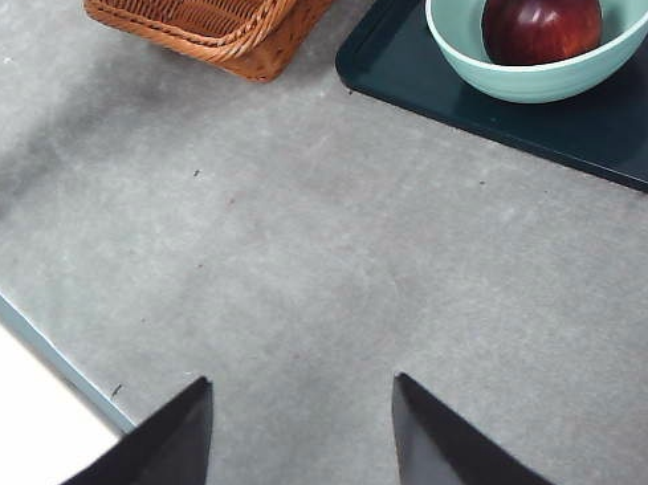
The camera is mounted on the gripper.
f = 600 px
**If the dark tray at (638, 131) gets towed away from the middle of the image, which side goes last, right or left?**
left

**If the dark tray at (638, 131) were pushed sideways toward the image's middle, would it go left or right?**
left

